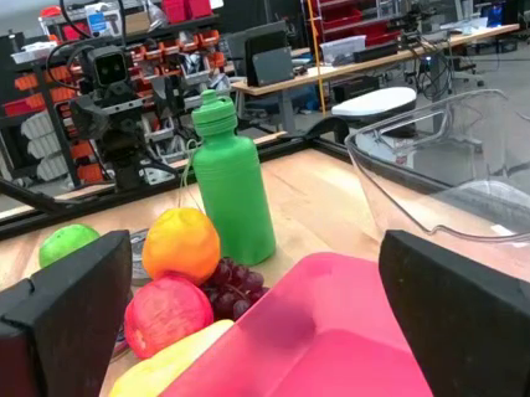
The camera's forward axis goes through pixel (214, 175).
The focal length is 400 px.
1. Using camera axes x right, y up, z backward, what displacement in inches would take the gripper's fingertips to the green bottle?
0.0, 1.3, -11.9
